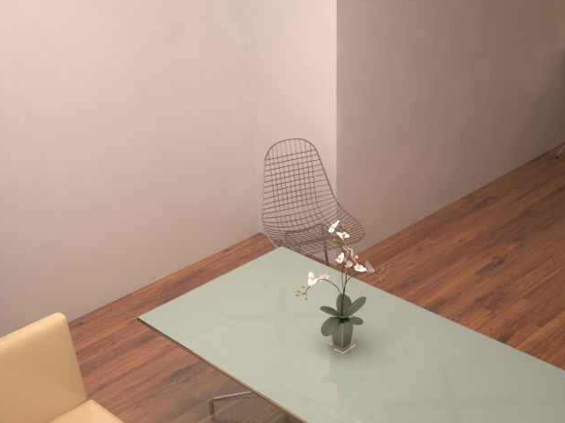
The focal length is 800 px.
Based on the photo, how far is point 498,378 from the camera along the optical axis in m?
3.12

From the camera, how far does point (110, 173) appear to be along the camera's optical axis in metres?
4.58

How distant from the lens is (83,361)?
427 cm

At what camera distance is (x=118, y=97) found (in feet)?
14.7

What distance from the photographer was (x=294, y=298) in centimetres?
373

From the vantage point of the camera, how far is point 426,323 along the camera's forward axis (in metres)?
3.50

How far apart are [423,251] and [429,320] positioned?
5.87 ft

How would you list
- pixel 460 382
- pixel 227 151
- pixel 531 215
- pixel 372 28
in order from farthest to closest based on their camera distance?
pixel 531 215 > pixel 227 151 > pixel 372 28 > pixel 460 382

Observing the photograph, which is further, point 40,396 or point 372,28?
point 372,28

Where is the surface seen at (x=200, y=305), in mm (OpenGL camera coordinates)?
(-383, -435, -3703)

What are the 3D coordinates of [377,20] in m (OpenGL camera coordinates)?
(0.53, 1.07, -4.75)

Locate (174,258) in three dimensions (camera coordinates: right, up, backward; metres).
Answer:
(-0.69, -0.30, -5.10)

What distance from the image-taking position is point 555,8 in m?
6.13

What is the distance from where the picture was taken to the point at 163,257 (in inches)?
198

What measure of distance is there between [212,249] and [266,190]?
535mm

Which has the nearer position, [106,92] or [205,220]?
[106,92]

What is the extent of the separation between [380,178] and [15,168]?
7.42ft

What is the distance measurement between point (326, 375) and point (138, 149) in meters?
2.08

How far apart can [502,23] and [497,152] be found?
3.14ft

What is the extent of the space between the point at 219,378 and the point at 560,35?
392 cm

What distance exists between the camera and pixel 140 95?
460cm

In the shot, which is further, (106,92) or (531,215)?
(531,215)

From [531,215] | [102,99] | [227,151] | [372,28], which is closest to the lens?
[102,99]
